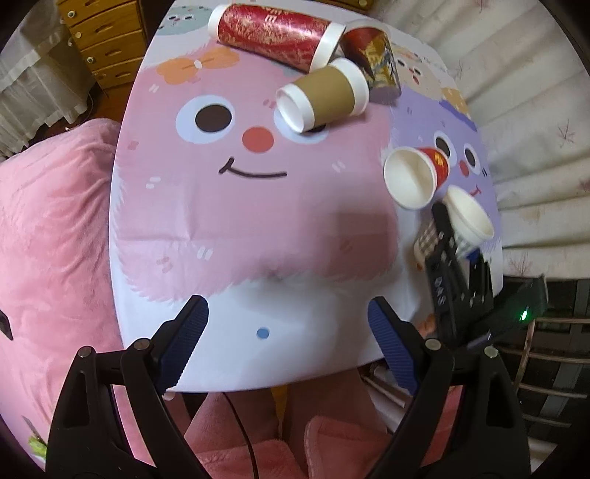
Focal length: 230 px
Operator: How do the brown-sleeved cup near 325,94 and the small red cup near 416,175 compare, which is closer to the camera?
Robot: It's the brown-sleeved cup.
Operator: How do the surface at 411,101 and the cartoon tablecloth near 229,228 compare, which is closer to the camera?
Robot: It's the cartoon tablecloth near 229,228.
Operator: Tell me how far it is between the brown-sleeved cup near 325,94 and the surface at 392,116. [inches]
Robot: Around 6.7 inches, point to point.
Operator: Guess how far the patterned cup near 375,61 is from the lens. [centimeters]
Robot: Estimated at 22.9 centimeters.
